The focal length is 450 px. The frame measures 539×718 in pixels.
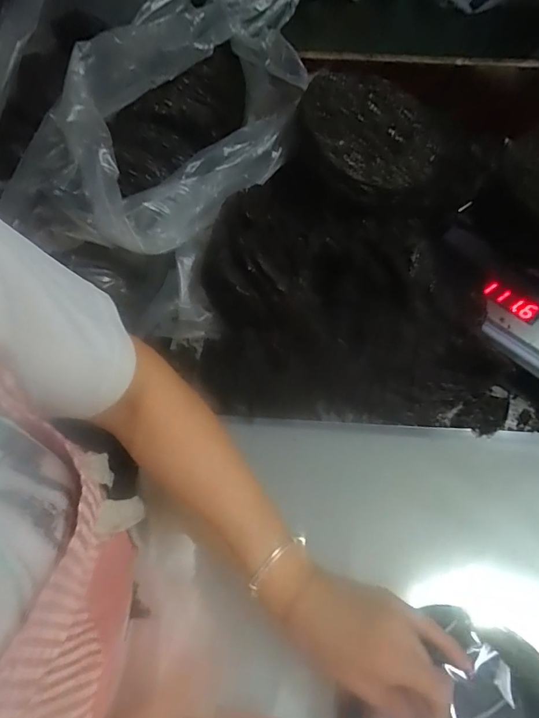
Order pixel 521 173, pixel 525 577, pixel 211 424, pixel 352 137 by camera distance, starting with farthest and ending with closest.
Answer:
pixel 352 137 → pixel 521 173 → pixel 525 577 → pixel 211 424

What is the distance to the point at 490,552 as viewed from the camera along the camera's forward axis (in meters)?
0.456

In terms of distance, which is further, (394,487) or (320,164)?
(320,164)

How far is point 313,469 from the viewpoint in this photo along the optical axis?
519 mm

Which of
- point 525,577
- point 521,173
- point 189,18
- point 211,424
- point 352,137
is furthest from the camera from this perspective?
point 189,18

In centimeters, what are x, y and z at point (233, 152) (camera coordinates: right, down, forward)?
(-5.0, -29.0, 63.0)

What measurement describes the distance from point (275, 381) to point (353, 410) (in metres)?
0.103

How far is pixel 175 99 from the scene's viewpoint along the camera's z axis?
0.737m

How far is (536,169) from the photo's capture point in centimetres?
52.0

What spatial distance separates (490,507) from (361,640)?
0.756 ft

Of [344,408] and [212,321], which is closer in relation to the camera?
[344,408]

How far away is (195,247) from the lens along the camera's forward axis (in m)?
0.631

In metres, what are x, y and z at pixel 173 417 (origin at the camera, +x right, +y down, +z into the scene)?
(-0.078, 0.048, 0.366)

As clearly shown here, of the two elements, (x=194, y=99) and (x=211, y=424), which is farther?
(x=194, y=99)

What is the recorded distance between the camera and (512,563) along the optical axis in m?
0.446

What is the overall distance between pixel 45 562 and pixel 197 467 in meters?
0.145

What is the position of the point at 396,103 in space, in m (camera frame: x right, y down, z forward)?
(0.182, -0.366, 0.645)

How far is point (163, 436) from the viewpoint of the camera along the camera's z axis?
37.1 cm

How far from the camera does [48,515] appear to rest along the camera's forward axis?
24.6 centimetres

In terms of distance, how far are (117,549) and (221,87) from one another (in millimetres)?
810

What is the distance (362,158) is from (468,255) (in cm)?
19.4

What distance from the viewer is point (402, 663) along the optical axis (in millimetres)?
304

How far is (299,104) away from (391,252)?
11.00 inches
